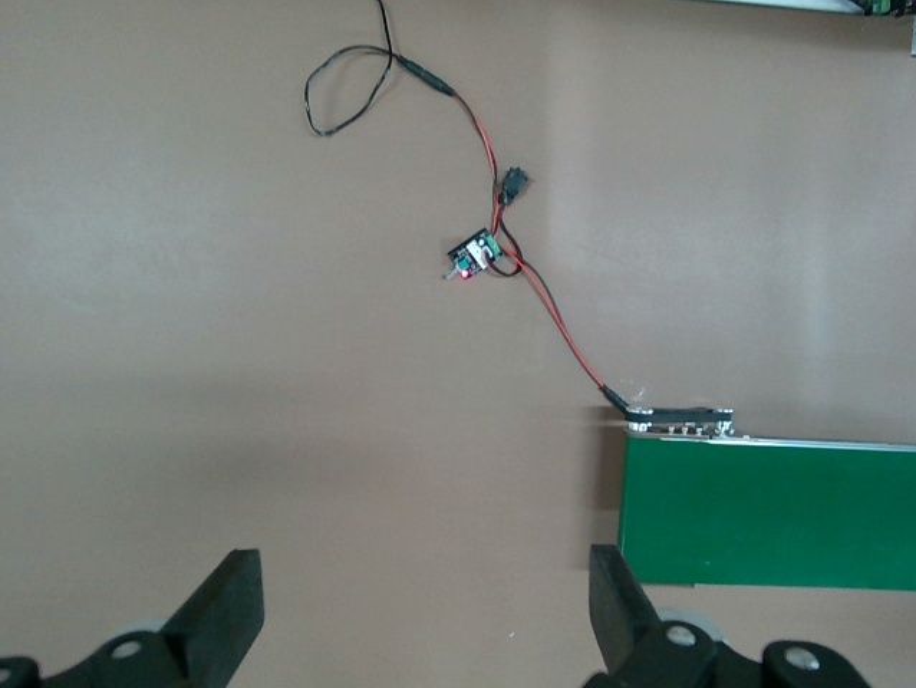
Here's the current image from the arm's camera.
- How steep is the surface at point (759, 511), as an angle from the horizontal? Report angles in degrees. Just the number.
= 1
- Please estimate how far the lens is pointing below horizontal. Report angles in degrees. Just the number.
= 86
